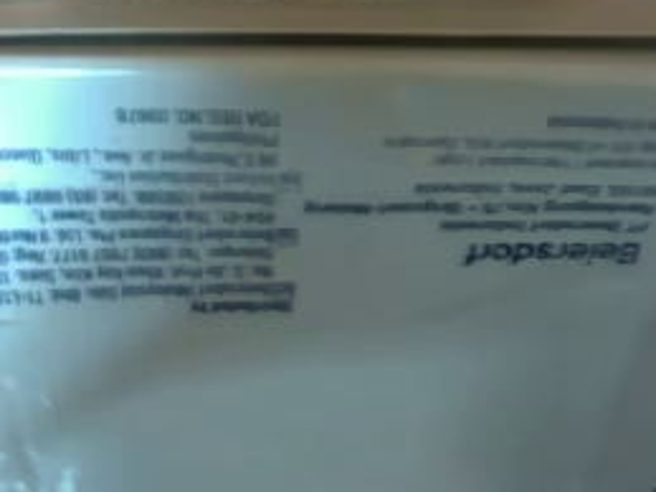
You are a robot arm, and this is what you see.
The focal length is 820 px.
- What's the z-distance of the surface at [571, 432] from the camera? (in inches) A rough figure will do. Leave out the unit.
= 3
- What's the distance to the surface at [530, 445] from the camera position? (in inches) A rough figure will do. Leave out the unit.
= 3
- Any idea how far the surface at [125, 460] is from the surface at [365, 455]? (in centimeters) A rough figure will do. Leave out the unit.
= 2
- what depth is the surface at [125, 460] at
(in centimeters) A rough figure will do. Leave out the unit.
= 7
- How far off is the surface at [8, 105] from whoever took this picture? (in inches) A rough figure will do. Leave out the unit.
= 2
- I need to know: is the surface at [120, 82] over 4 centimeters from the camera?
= yes
